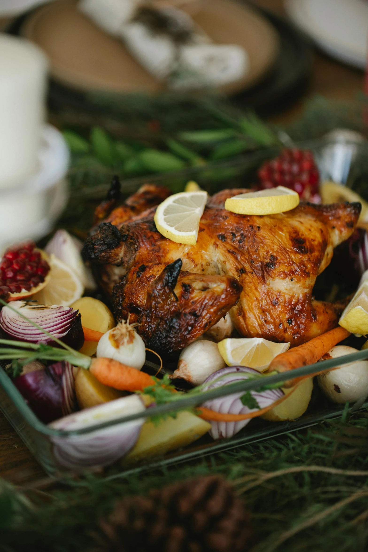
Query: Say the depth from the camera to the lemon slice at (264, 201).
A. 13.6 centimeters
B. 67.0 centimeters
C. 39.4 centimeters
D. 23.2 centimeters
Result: B. 67.0 centimeters
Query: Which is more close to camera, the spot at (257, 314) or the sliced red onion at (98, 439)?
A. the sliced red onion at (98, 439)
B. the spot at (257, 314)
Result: A. the sliced red onion at (98, 439)
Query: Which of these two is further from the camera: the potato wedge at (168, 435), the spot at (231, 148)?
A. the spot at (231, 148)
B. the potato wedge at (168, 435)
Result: A. the spot at (231, 148)
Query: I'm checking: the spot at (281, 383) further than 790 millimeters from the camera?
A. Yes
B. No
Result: B. No
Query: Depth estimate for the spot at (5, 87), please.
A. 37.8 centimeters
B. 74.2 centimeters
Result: B. 74.2 centimeters
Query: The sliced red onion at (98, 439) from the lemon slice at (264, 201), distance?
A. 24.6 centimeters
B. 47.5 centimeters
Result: A. 24.6 centimeters
